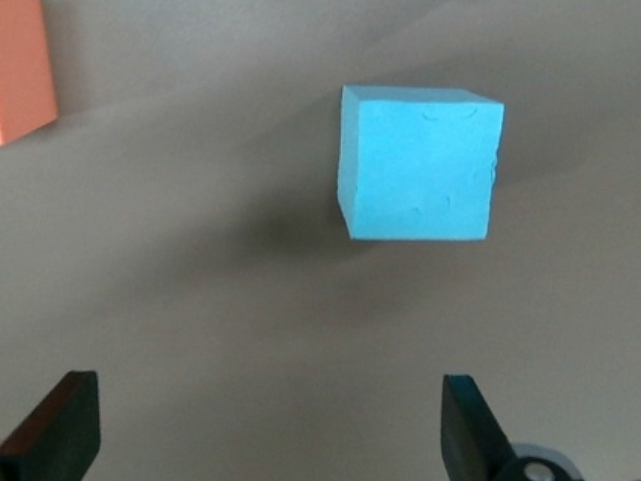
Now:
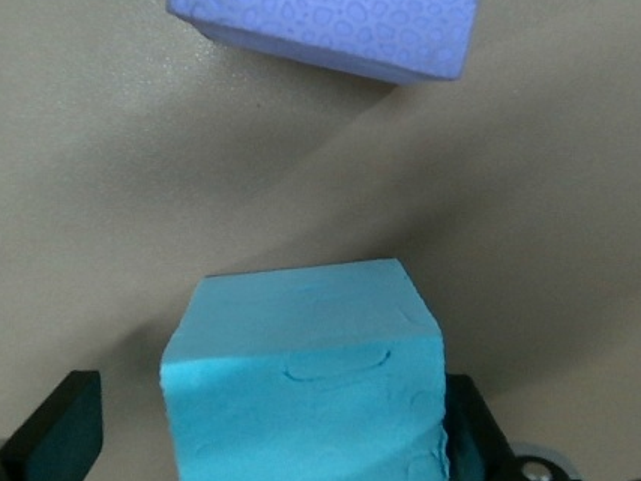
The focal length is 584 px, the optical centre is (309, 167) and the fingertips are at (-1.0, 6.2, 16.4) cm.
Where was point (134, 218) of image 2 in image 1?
[306, 41]
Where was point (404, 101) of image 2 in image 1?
out of view
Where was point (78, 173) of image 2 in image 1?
[275, 8]
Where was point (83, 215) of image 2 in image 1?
[274, 35]
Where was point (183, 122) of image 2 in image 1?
out of view
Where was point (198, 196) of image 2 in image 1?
[348, 33]
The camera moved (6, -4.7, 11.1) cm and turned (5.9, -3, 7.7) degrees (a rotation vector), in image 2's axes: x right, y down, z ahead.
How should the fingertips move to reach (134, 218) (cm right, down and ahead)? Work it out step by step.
Match in image 1: (306, 41)
Lens distortion: small
With the camera's turn undone = (306, 41) rotated by (-5.9, 3, -7.7) degrees = (324, 102)
Parallax in x = 324 - 134 = 190 px
Pixels from centre = 324 - 309 = 15 px
Depth = (focal length × move right - pixels from centre × move ahead) / parallax = (584 × 6 - 15 × 11.1) / 190 = (3504 - 166.5) / 190 = 3337.5 / 190 = 17.6 cm
Right of the camera = (x - centre x) × depth / focal length = (134 - 309) × 17.6 / 584 = -5.3 cm
Down from the camera = (y - centre y) × depth / focal length = (218 - 167) × 17.6 / 584 = 1.5 cm
From the fingertips = (right, down, depth) - fingertips = (-5.3, 1.5, 17.6) - (-1.0, 6.2, 16.4) = (-4.3, -4.7, 1.2) cm
Between the fingers? no
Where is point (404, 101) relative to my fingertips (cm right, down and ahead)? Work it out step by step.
Match in image 1: out of view, so can't triangulate
Estimated depth ≈ 17.3 cm
Right of the camera = (x - centre x) × depth / focal length = (404 - 309) × 17.3 / 584 = 2.8 cm
Down from the camera = (y - centre y) × depth / focal length = (101 - 167) × 17.3 / 584 = -2.0 cm
From the fingertips = (right, down, depth) - fingertips = (2.8, -2.0, 17.3) - (-1.0, 6.2, 16.4) = (3.8, -8.2, 0.9) cm
Between the fingers? no
